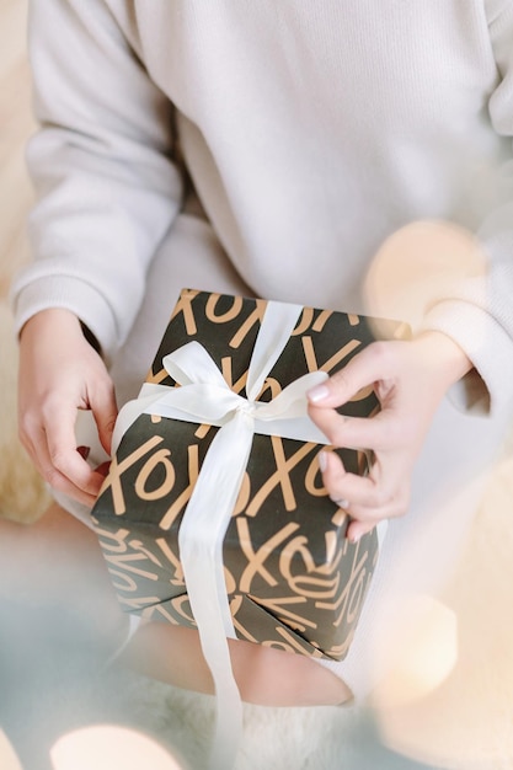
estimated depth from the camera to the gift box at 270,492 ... 75 centimetres
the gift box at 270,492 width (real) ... 16 centimetres
